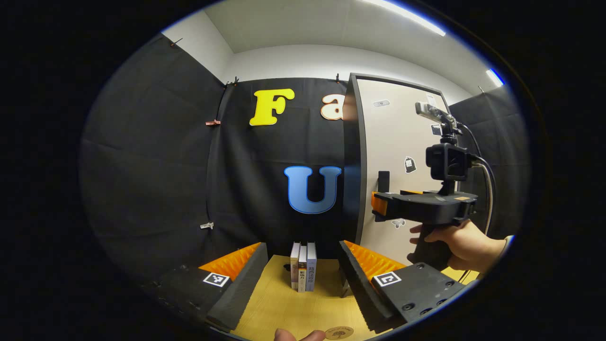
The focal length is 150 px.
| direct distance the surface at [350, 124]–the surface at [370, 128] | 150 mm. |
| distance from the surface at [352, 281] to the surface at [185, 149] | 852 mm. |
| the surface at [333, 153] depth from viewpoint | 813 mm. |
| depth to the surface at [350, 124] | 495 mm. |
